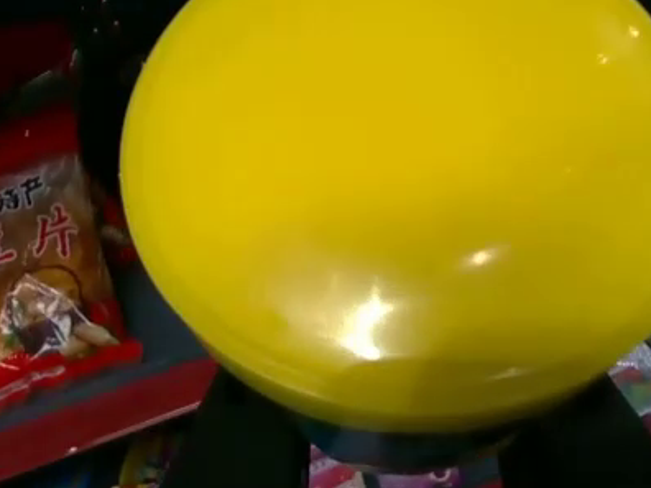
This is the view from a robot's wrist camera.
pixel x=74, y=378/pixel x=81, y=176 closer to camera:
Pixel x=74, y=378
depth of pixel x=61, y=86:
561 millimetres
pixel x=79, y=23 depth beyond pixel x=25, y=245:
97 millimetres
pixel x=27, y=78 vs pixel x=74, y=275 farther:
Pixel x=27, y=78
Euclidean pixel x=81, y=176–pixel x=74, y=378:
189 millimetres
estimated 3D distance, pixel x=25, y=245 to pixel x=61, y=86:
189 millimetres
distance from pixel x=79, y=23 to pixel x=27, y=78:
75 millimetres
